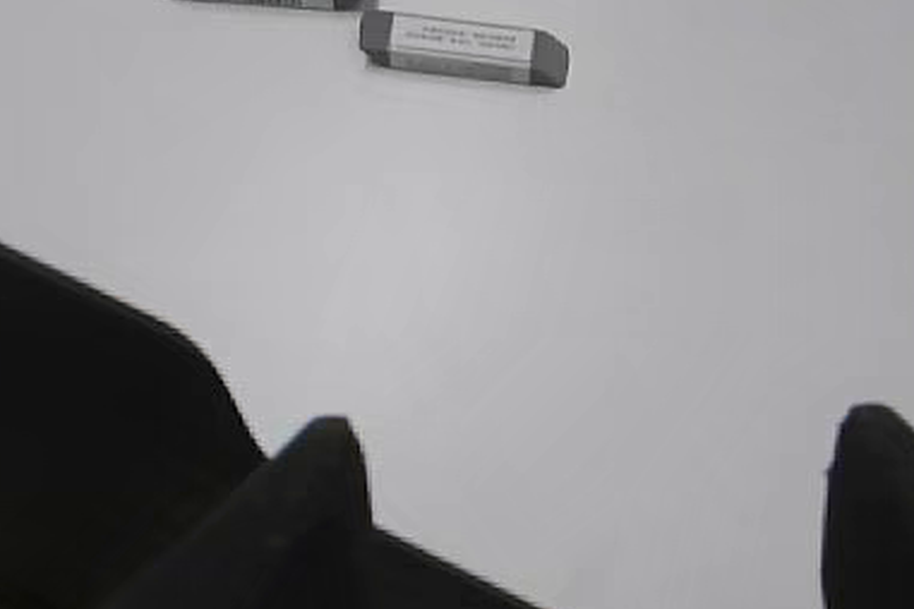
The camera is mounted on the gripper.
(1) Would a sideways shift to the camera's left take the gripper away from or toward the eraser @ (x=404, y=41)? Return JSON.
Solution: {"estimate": "toward"}
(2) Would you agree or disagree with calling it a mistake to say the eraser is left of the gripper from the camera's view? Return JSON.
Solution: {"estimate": "disagree"}
